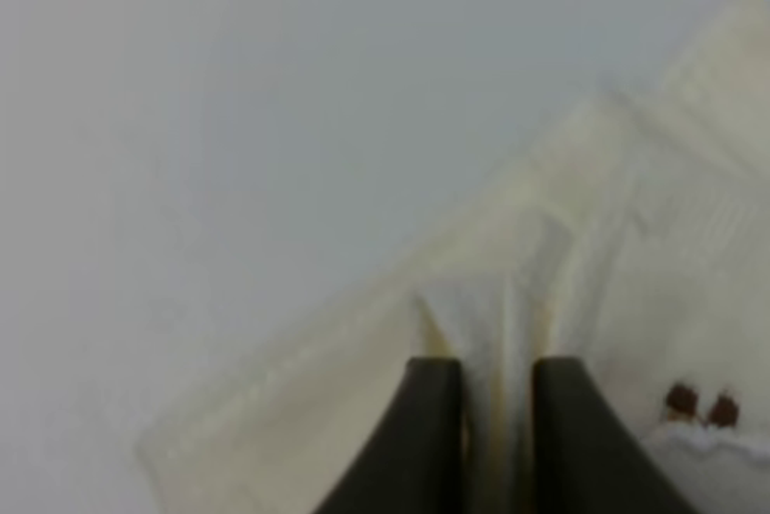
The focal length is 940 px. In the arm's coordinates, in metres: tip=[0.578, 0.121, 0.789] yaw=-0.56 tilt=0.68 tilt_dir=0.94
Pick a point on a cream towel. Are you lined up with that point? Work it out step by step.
Cream towel: pixel (621, 308)
Where the gripper would land if lowered straight down: (487, 404)
Error right in the image ≈ 0.027 m
Error up in the image ≈ 0.017 m
Image right, in the arm's axes = (cos(yaw), sin(yaw)) = (cos(-0.56), sin(-0.56)) = (0.847, -0.531)
Image up, in the arm's axes = (-sin(yaw), cos(yaw)) = (0.531, 0.847)
Move = error right × image right + error up × image up = 0.027 × (0.847, -0.531) + 0.017 × (0.531, 0.847) = (0.032, 0.000) m
New position = tip + move = (0.578, 0.121) + (0.032, 0.000) = (0.610, 0.121) m
Distance to move = √(0.032² + 0.000²) = 0.032 m
Lined up (within 0.02 m)? 0.032 ≥ 0.02, so no
